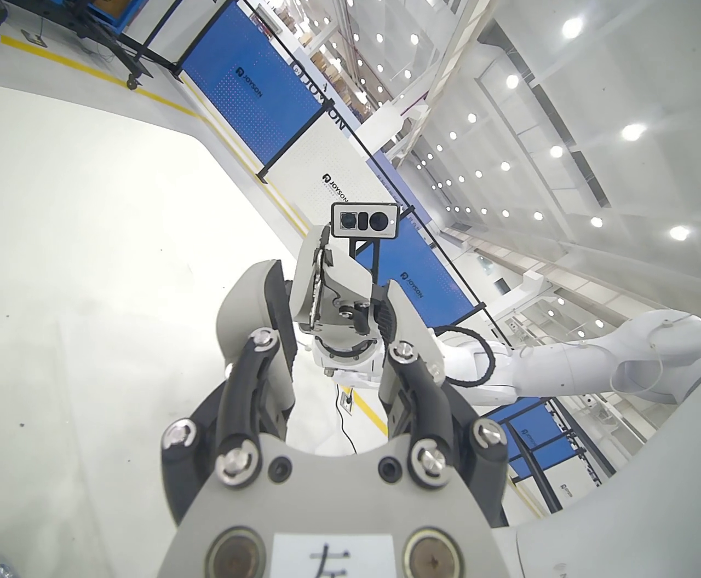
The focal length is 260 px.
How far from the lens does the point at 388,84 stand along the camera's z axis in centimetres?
617.7

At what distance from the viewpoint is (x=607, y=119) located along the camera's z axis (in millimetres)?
3067

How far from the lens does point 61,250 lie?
0.23 m

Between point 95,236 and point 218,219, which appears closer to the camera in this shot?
point 95,236

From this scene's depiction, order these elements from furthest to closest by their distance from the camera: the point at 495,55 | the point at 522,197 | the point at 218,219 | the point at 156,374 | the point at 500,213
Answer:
1. the point at 500,213
2. the point at 522,197
3. the point at 495,55
4. the point at 218,219
5. the point at 156,374

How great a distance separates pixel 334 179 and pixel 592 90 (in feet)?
11.46

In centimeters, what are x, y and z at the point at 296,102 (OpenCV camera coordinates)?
(-47.4, -200.7, 273.3)

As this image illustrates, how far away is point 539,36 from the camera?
2975 mm

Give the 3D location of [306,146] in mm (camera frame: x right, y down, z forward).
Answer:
(-372, -1602, 2894)

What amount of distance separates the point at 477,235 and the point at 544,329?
2.79 m

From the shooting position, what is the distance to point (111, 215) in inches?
11.74

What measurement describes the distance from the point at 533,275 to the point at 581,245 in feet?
3.53

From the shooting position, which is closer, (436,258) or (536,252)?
(436,258)

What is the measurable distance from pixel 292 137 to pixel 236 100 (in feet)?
2.36

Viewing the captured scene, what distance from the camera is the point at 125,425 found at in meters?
0.20

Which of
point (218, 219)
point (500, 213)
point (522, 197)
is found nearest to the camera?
point (218, 219)

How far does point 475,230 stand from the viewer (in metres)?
6.96

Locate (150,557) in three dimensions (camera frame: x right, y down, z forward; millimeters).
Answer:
(-132, 187, 162)

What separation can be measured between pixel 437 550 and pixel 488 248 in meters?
7.35

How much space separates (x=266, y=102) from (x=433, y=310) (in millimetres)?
3123

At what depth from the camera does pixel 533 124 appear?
13.953ft

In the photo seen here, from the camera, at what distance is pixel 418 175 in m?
6.60

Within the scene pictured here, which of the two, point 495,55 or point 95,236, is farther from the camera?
point 495,55
